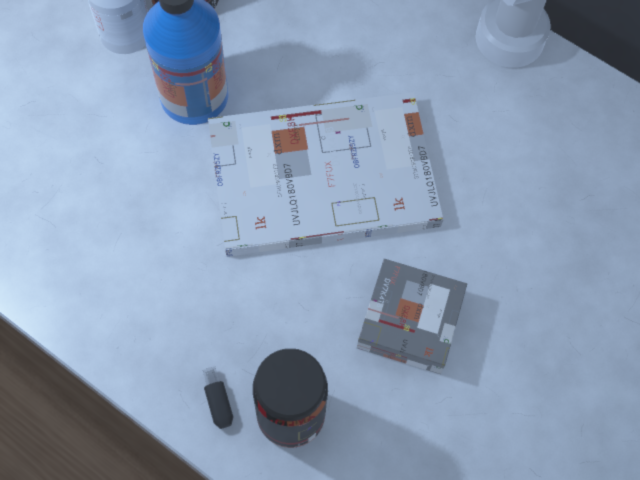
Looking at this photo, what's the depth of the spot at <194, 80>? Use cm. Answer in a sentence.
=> The depth is 88.4 centimetres.
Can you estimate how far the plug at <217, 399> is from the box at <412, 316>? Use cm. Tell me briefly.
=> Roughly 18.6 centimetres.
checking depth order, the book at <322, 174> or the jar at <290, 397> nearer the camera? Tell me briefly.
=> The jar, it seems.
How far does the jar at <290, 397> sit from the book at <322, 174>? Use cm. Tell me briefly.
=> Somewhere around 26.1 centimetres.
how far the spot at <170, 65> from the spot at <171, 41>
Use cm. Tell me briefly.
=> About 2.7 centimetres, straight-line.
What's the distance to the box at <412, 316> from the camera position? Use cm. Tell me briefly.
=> About 85.1 centimetres from the camera.
